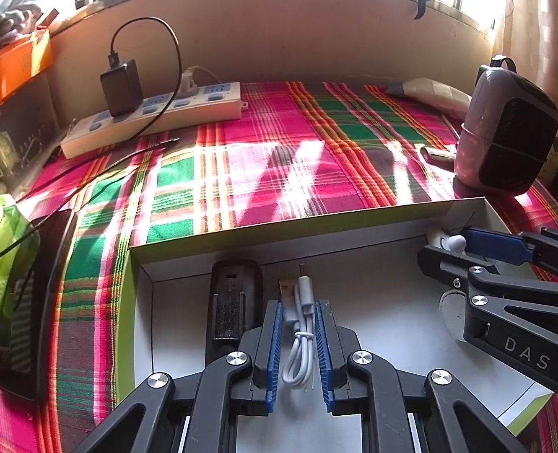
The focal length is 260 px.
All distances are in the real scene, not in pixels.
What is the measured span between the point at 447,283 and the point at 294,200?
4.66 inches

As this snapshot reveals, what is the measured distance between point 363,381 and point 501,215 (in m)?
0.237

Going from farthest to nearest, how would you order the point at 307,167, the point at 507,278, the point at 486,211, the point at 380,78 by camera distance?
1. the point at 380,78
2. the point at 307,167
3. the point at 486,211
4. the point at 507,278

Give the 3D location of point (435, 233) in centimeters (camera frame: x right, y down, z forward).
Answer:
(10.1, 0.3, 14.6)

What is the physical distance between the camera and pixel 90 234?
0.555ft

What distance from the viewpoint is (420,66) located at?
39.4 centimetres

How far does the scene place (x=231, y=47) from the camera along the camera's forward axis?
0.347 m

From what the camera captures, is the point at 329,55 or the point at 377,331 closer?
the point at 377,331

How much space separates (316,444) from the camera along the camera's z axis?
8.7cm

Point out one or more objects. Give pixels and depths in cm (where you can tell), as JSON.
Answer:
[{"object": "shallow white box", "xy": [214, 242], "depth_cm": 12.9}, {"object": "dark phone", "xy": [34, 305]}, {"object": "white power strip", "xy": [149, 114], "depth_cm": 25.5}, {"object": "coiled white USB cable", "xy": [298, 335]}]

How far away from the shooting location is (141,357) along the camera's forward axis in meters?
0.101

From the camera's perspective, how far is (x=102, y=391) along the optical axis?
97 millimetres

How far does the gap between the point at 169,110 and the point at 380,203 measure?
24.5 centimetres

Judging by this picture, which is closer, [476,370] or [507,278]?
[507,278]

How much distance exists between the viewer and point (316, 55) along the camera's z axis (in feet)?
1.237

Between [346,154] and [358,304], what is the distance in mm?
150

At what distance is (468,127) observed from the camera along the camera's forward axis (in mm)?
177

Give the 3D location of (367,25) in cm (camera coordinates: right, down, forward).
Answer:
(14.7, -36.1, 33.6)
